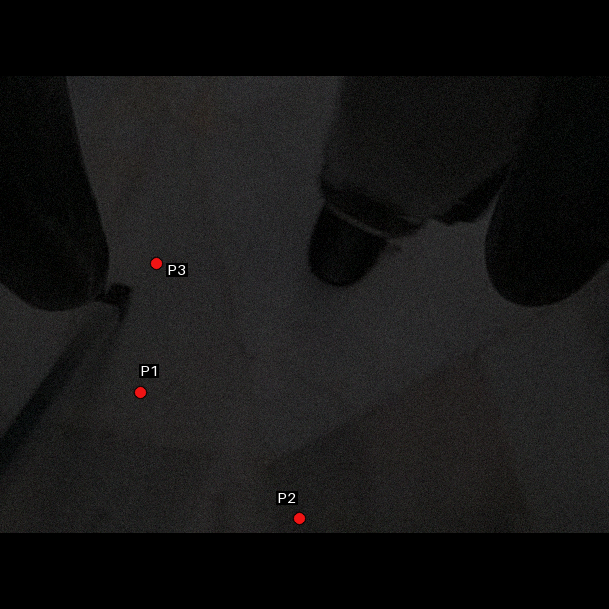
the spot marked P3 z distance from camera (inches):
24.5
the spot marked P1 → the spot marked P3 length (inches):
5.0
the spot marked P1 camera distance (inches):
24.1
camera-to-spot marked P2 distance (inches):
23.7
